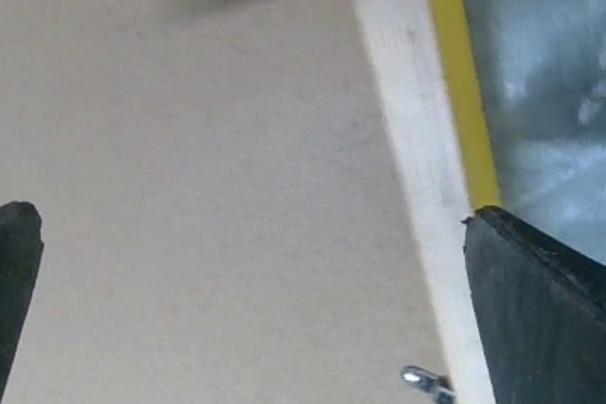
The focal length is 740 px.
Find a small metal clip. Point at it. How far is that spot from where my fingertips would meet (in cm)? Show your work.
Where the fingertips would meet: at (251, 220), depth ≈ 14.9 cm
Small metal clip: at (418, 377), depth ≈ 21.0 cm
Ahead = object depth - fingertip depth = 21.0 - 14.9 = 6.1 cm
Right of the fingertips ≈ 4.5 cm
Down from the fingertips ≈ 5.3 cm
Distance = √(ahead² + right² + down²) = √(6.1² + 4.5² + 5.3²) = 9.2 cm
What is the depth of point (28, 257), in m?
0.143
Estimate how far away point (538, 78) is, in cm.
15.5
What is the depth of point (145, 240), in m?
0.234
